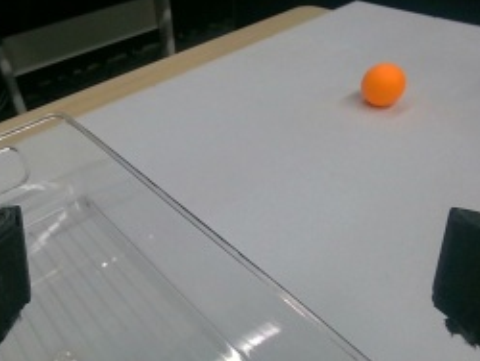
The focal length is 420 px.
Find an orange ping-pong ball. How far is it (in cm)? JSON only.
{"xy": [384, 77], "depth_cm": 39.9}
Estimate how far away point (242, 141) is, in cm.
40.5
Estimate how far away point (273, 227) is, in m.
0.309
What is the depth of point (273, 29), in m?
0.678
